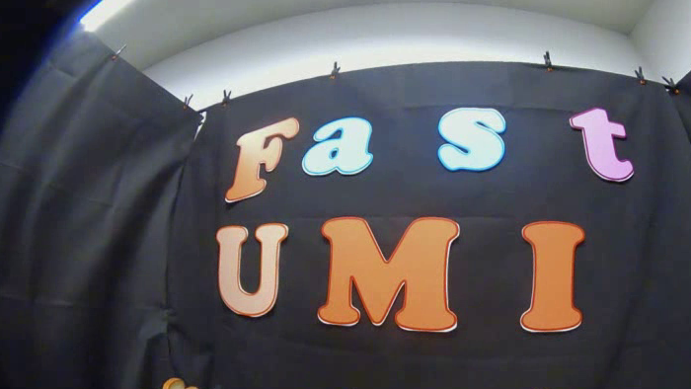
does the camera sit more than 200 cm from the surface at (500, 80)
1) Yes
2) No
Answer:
2) No
